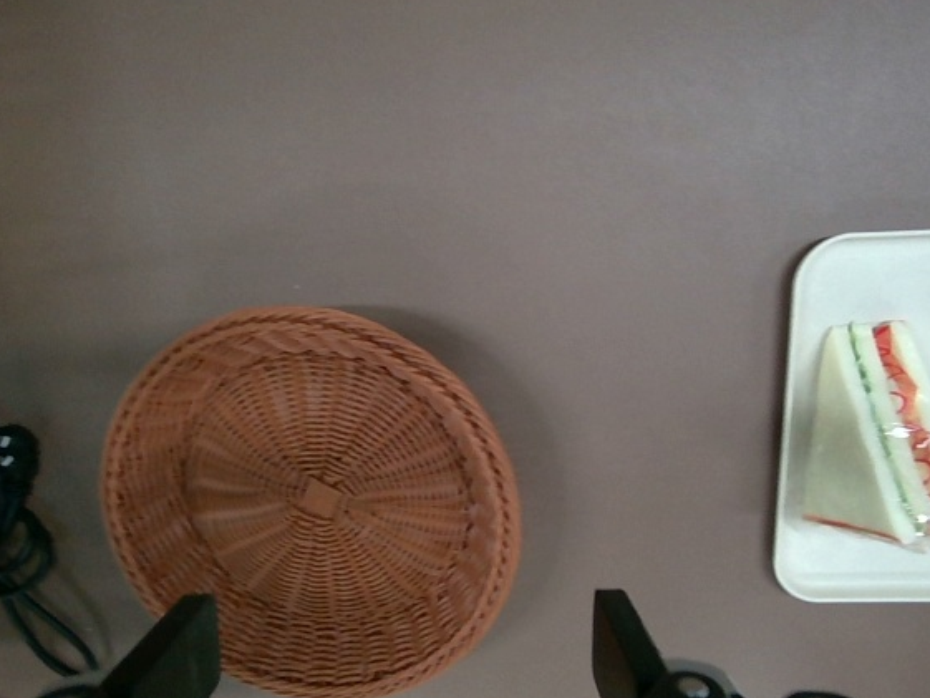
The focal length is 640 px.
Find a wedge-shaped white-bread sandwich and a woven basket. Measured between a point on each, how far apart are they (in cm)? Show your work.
Wedge-shaped white-bread sandwich: at (884, 478), depth ≈ 37.5 cm
Woven basket: at (305, 473), depth ≈ 46.9 cm
Gap across the image ≈ 36.6 cm
Depth gap = 46.9 - 37.5 = 9.4 cm
Distance = √(gap across the image² + depth gap²) = √(36.6² + 9.4²) = 37.8 cm
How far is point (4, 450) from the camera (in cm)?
47.4
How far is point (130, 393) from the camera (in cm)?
42.3
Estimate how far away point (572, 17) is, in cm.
39.8
